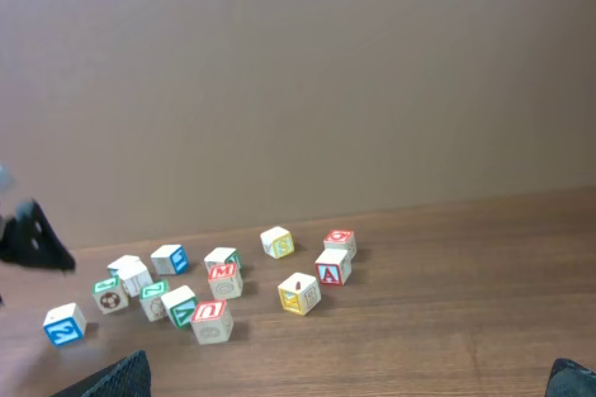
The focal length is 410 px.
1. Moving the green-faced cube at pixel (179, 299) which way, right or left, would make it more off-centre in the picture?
left
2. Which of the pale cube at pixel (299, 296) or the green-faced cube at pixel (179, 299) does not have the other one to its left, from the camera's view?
the green-faced cube
